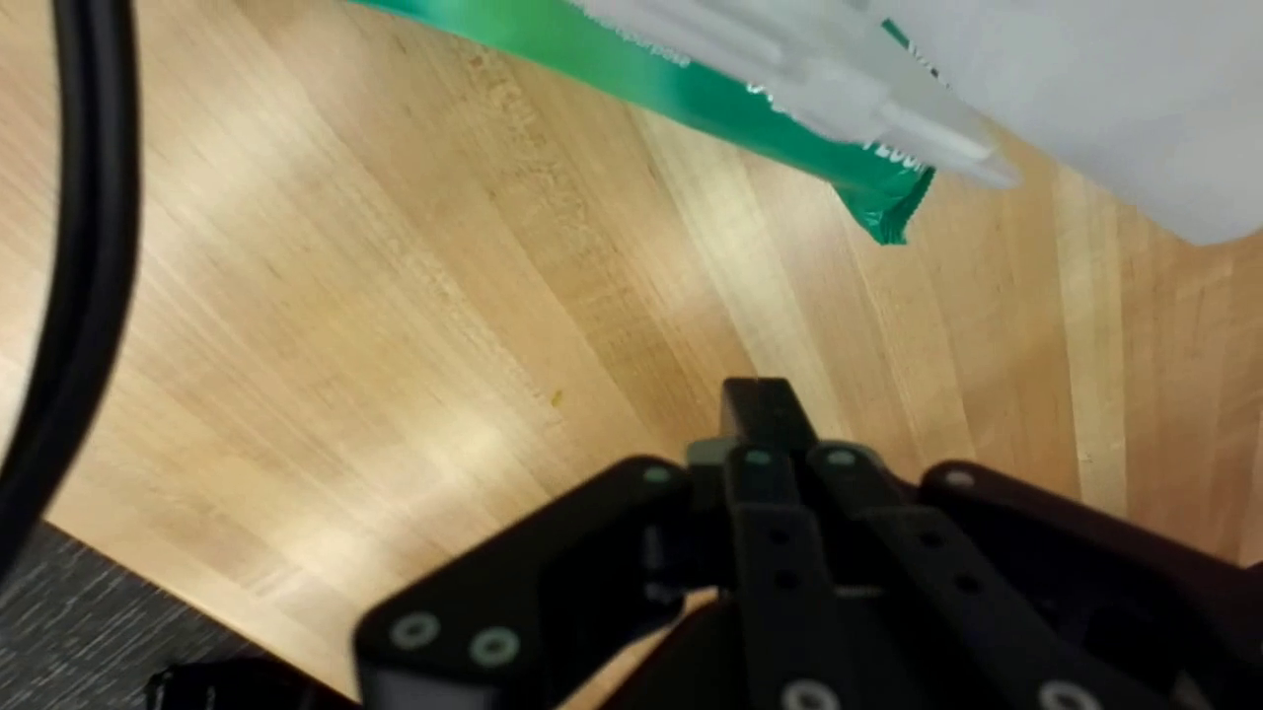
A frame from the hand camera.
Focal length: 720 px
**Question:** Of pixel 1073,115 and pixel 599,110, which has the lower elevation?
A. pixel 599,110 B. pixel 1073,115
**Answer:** A

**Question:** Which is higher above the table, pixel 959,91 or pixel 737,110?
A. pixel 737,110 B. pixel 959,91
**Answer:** B

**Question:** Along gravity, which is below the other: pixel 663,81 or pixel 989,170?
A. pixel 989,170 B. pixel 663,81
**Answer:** B

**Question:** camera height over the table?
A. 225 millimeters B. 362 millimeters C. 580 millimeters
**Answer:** A

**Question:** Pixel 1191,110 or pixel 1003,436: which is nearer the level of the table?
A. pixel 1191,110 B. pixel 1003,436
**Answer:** B

